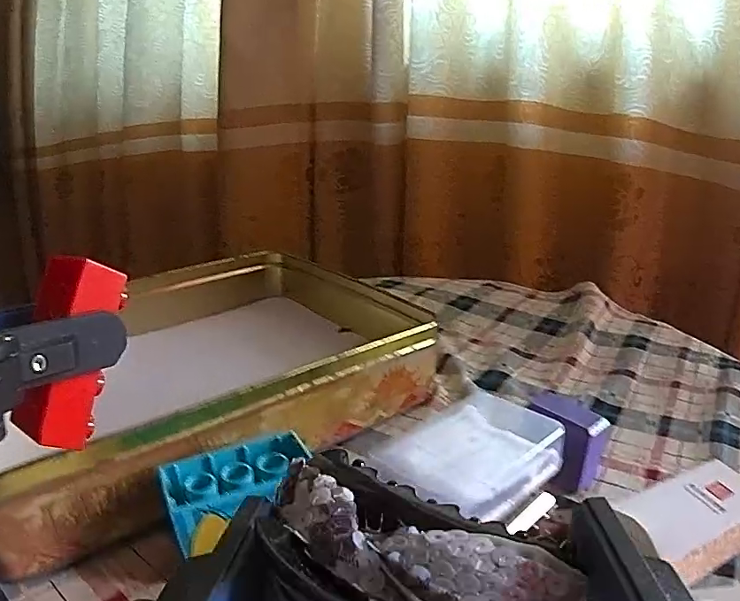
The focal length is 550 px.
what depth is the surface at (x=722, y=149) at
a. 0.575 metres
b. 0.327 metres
a.
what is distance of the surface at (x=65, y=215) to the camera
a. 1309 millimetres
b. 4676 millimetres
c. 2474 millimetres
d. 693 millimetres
a.
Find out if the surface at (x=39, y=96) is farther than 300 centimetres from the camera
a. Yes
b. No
b.
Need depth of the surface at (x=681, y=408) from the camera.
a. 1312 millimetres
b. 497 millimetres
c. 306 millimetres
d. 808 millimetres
c.
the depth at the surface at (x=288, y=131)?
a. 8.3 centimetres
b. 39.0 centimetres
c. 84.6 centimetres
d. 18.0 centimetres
c.
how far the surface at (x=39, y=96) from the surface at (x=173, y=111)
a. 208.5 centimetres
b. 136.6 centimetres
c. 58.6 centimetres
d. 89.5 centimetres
c.
